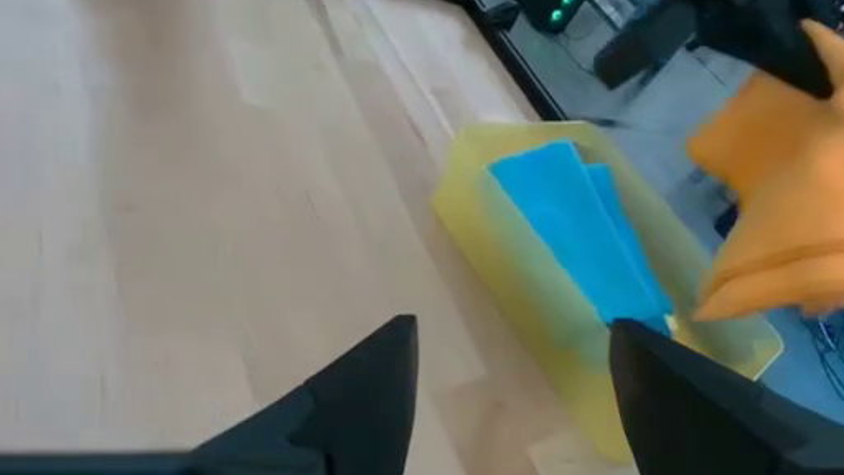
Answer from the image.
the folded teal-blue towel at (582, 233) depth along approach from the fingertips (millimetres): 267
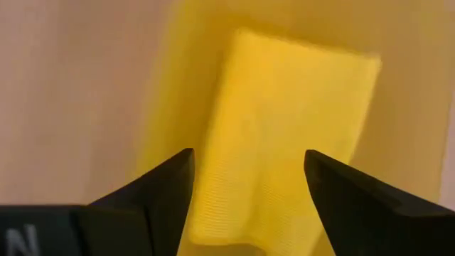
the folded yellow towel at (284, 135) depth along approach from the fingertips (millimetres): 78
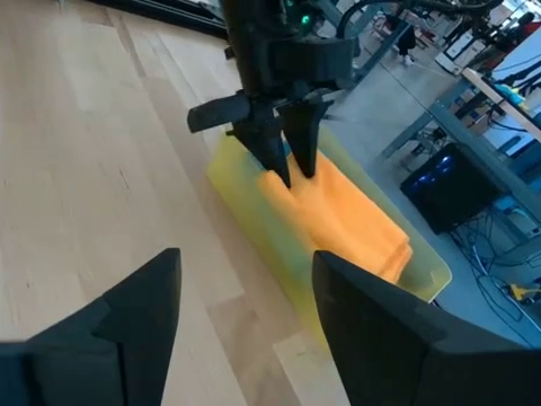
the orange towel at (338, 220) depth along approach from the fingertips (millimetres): 231
